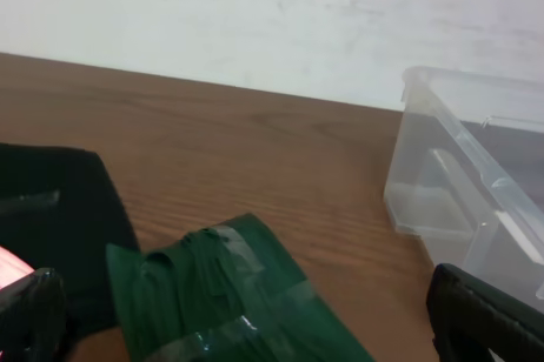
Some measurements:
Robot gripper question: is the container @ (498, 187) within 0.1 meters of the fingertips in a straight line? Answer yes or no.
No.

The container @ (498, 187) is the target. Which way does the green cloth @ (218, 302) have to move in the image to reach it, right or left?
Right.

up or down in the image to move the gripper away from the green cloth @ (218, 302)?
Up.

